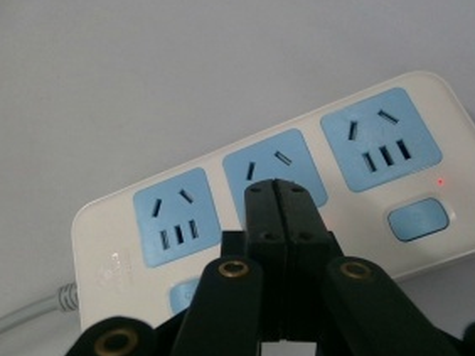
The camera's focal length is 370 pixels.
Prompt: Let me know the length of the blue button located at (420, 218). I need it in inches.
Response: around 0.7 inches

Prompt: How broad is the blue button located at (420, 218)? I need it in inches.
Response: 0.4 inches or so.

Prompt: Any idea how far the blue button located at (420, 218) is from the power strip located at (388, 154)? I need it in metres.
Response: Roughly 0.025 metres in a straight line.

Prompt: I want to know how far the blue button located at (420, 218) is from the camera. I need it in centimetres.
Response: Somewhere near 12.1 centimetres.

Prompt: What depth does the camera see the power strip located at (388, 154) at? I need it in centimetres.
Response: Around 13.0 centimetres.

